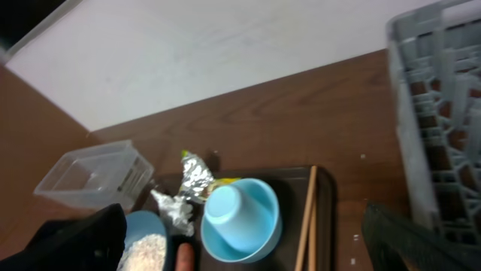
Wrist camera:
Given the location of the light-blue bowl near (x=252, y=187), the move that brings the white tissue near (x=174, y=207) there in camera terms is 139 millimeters to the right, 55 millimeters up and 83 millimeters back.
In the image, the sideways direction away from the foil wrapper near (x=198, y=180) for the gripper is right.
